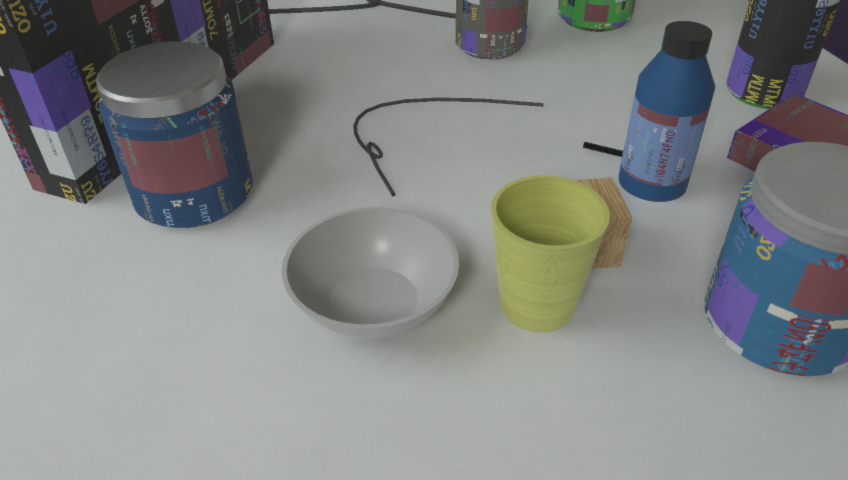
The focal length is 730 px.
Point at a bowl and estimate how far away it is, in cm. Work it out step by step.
Position in the image: (370, 271)
Edge pixels: (282, 273), (457, 273)
Size in the image = 457 - 282 = 175 px
Physical size ~ 10.5 cm
Depth = focal length * physical size / size in the image = 730 * 10.5 / 175 = 43.8 cm
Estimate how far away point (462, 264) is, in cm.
49.4
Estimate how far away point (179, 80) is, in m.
0.47
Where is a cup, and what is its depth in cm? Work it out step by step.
Position in the image: (540, 269)
Edge pixels: (509, 319), (563, 177)
Size in the image = sqrt((563 - 509)**2 + (319 - 177)**2) = 152 px
Physical size ~ 9.2 cm
Depth = focal length * physical size / size in the image = 730 * 9.2 / 152 = 44.2 cm
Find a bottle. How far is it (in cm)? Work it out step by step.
Position in the image: (668, 115)
Edge pixels: (644, 199), (693, 22)
Size in the image = sqrt((693 - 644)**2 + (199 - 22)**2) = 184 px
Physical size ~ 12.8 cm
Depth = focal length * physical size / size in the image = 730 * 12.8 / 184 = 50.8 cm
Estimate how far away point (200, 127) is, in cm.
47.6
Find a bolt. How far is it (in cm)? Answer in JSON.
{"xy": [603, 149], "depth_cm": 58.4}
